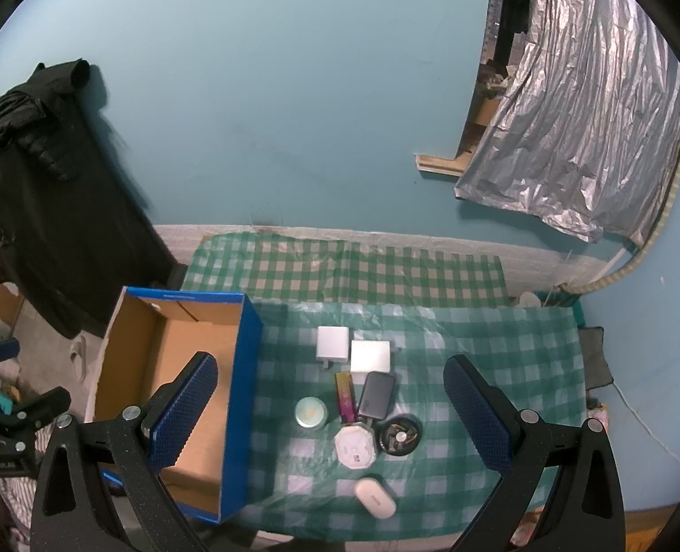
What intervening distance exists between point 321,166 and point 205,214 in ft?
1.613

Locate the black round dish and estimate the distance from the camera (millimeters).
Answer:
(401, 435), 327 millimeters

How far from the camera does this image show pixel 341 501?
29.4 centimetres

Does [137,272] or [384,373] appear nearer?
[384,373]

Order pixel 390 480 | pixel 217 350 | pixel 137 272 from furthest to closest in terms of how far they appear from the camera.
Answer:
pixel 137 272 > pixel 217 350 > pixel 390 480

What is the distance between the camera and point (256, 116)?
0.586m

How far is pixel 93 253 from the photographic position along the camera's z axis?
645 mm

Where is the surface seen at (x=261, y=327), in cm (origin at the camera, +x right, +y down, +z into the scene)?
(-12.9, 8.5, 43.2)

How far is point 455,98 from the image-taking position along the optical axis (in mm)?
498

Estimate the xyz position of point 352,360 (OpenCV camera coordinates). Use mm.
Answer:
(18, 123, 389)

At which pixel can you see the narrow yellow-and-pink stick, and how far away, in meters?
(346,397), 0.375 meters

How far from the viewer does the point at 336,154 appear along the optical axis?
68.1 centimetres

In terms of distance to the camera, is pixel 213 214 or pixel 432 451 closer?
pixel 432 451

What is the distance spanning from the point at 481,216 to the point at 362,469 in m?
0.801

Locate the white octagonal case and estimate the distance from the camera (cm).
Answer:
(355,447), 31.4 cm

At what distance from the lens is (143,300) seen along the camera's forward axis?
380 mm

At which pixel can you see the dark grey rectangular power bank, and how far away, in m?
[376,394], 0.352 m

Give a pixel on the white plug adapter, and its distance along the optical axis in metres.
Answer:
(332, 343), 0.405 metres

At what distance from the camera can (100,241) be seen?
26.49 inches

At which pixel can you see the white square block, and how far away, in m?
[369, 355], 0.393 m

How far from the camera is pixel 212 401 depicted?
370 mm

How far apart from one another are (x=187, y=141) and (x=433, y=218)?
0.796 m

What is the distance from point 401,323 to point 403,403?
13.6 centimetres
